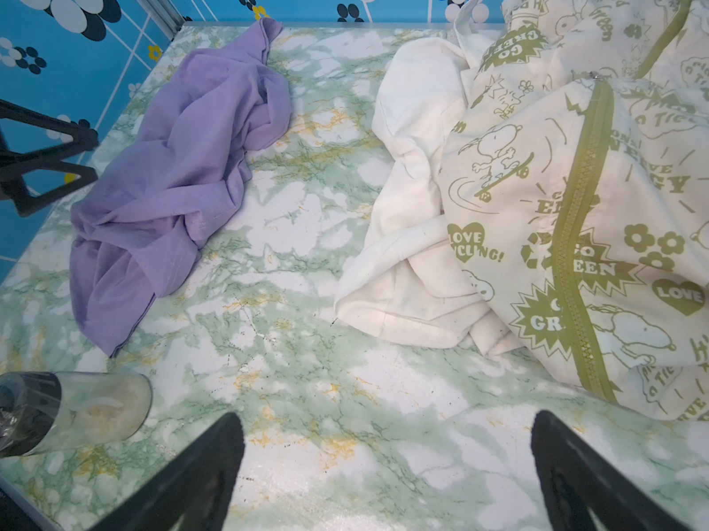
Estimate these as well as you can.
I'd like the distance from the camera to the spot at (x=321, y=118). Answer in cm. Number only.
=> 43.6
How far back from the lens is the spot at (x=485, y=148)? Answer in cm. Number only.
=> 22.4
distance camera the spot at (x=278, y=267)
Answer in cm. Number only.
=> 37.4
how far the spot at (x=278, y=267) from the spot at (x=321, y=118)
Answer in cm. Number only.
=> 21.8
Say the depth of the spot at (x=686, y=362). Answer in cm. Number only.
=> 16.6
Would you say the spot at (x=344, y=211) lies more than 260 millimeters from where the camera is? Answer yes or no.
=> yes
